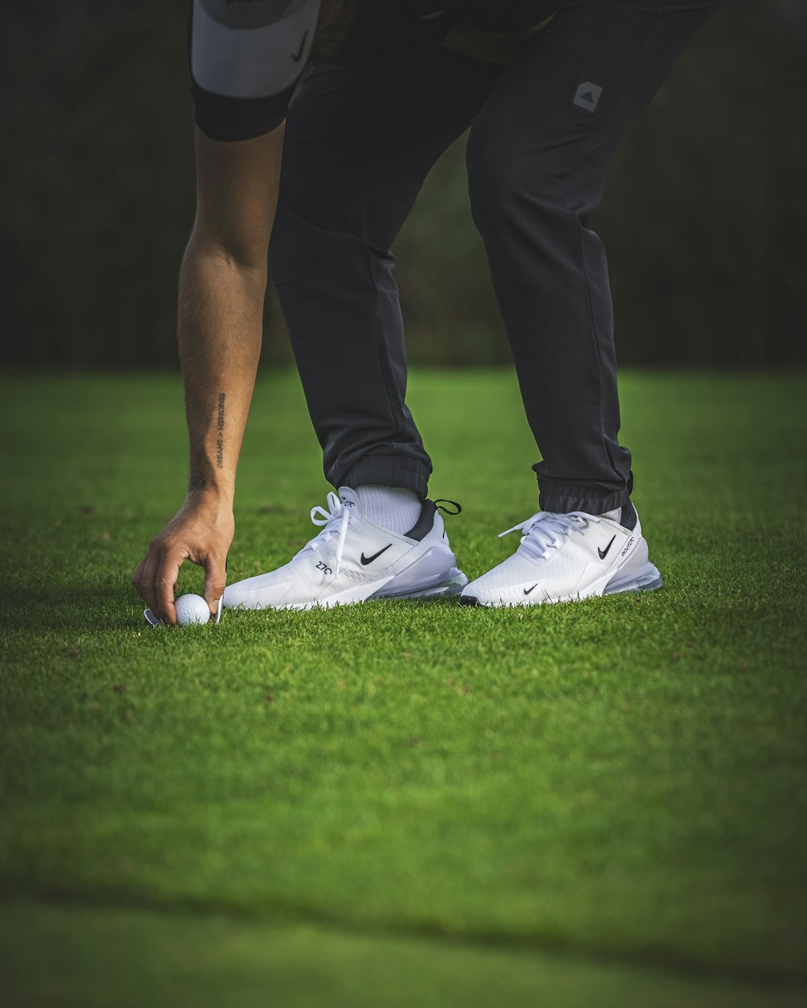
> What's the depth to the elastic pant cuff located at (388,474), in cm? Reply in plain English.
It's 226 centimeters away.
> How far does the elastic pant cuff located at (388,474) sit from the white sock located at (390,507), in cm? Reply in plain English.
About 4 centimeters apart.
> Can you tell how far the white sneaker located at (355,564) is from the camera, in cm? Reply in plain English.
About 221 centimeters from the camera.
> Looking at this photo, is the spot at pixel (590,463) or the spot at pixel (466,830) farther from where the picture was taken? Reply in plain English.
The spot at pixel (590,463) sits farther back.
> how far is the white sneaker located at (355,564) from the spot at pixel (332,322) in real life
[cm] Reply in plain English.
I get 32 centimeters.
